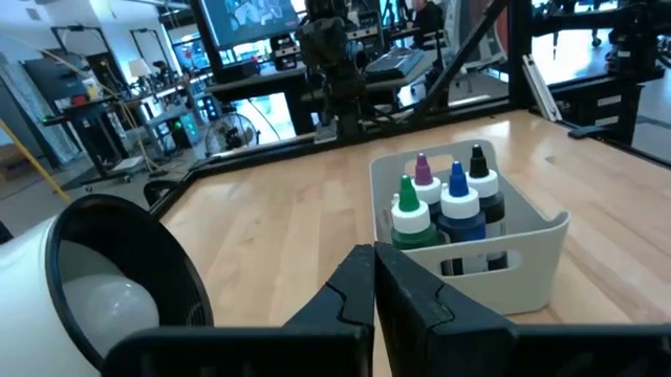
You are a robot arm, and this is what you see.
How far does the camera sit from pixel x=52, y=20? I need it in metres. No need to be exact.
4.10m

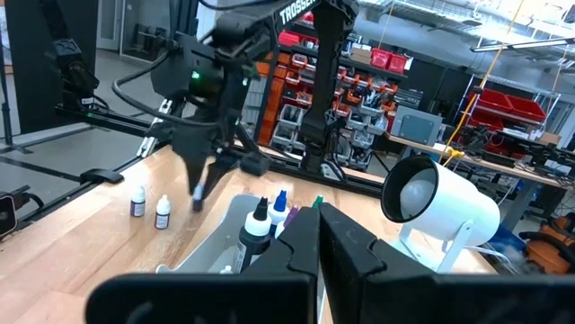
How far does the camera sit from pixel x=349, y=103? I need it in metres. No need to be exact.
2.22m

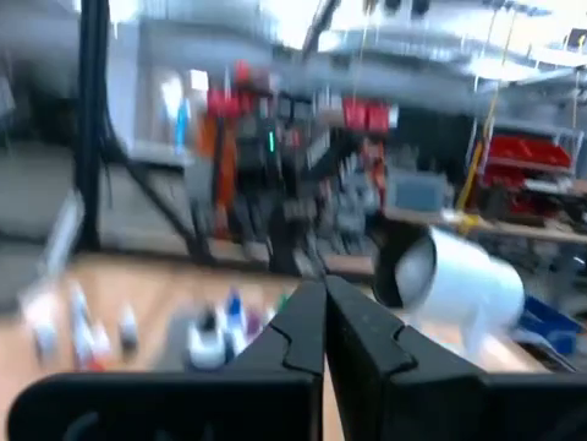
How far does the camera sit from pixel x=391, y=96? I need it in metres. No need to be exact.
4.46m

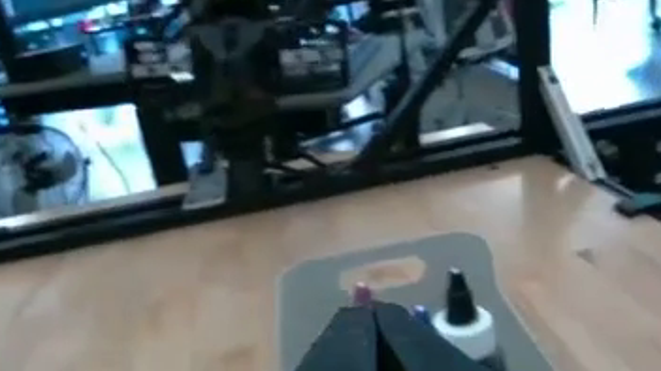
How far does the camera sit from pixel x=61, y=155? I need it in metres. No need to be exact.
3.35m

